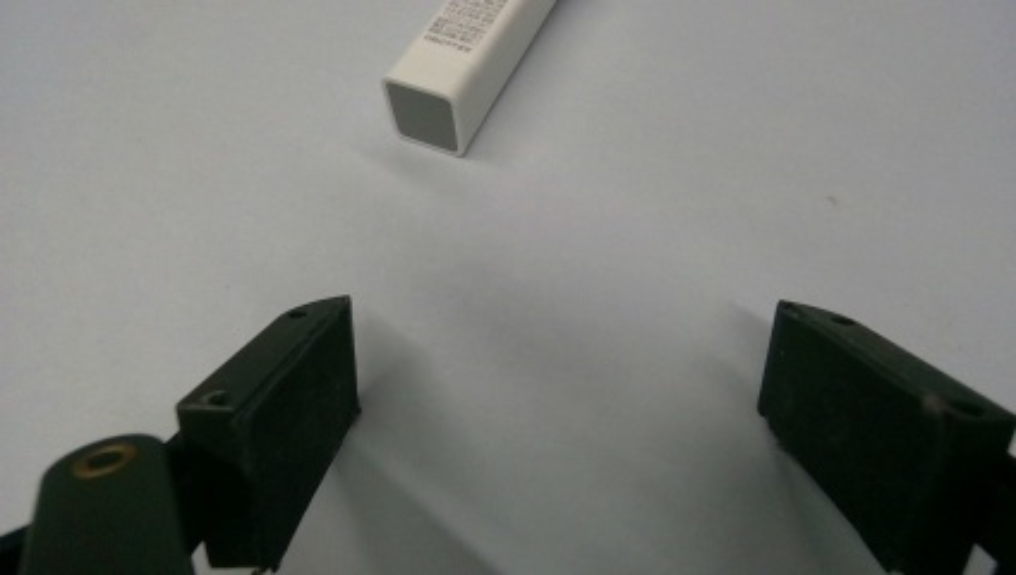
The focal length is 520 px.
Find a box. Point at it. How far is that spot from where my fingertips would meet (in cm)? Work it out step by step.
Where the fingertips would meet: at (548, 317), depth ≈ 11.2 cm
Box: at (461, 65), depth ≈ 11.8 cm
Forward = object depth − fingertip depth = 11.8 − 11.2 = 0.6 cm
Right of the fingertips ≈ -1.9 cm
Down from the fingertips ≈ -5.7 cm
Distance = √(forward² + right² + down²) = √(0.6² + (-1.9)² + (-5.7)²) = 6.0 cm
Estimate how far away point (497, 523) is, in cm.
9.1
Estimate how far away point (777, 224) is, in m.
0.120
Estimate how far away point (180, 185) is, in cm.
12.7
